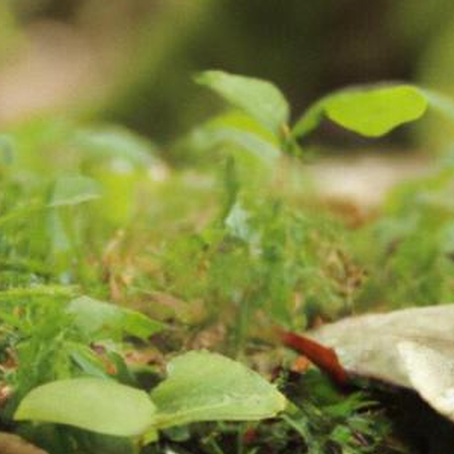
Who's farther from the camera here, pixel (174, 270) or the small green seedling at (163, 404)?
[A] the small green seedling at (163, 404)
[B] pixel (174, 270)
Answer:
[B]
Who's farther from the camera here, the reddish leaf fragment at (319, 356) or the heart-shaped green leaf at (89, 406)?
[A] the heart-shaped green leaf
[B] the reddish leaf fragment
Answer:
[B]
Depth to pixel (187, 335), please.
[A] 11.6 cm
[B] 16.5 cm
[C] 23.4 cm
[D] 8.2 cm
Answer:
[C]
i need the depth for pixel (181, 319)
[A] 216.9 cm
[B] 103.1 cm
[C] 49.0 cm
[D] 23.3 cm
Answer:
[D]
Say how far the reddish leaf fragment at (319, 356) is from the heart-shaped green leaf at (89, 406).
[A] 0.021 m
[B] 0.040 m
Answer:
[B]
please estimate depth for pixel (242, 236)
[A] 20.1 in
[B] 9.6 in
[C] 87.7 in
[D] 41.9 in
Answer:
[B]
